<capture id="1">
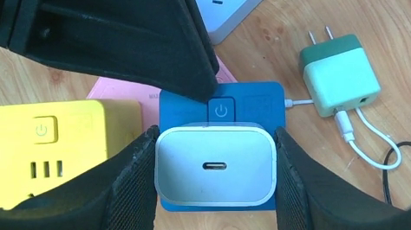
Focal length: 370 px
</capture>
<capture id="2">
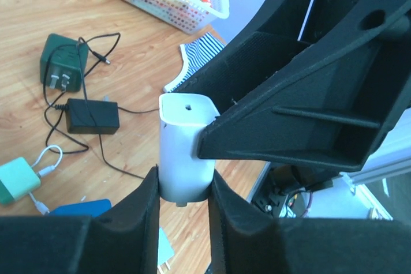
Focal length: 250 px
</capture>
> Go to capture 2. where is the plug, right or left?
left
